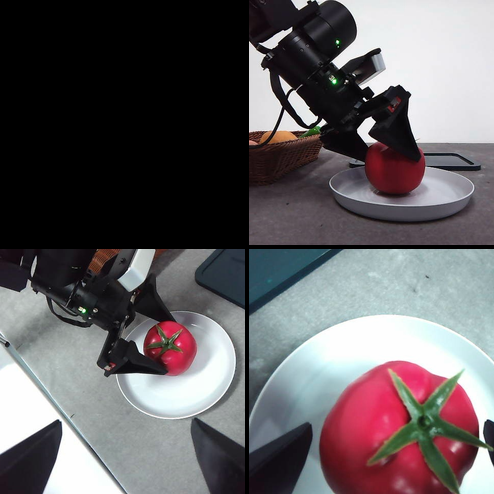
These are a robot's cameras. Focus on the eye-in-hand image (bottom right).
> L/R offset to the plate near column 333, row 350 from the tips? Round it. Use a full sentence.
Centering the tool tip on the plate near column 333, row 350 calls for a sideways translation of 0.05 meters to the left.
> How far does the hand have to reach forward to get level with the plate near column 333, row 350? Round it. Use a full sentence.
Only counting the approach direction, the plate near column 333, row 350 is forward of the fingertip plane by 0.06 meters.
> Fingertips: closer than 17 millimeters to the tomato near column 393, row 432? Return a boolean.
False
